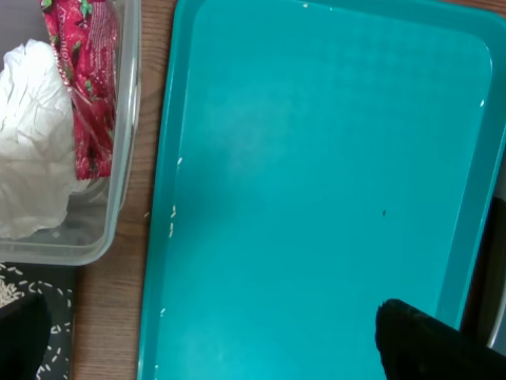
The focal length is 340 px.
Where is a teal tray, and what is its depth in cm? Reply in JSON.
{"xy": [330, 158], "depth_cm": 30.0}
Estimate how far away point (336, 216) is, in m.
0.309
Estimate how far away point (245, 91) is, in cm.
28.2
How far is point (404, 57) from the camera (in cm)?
29.3
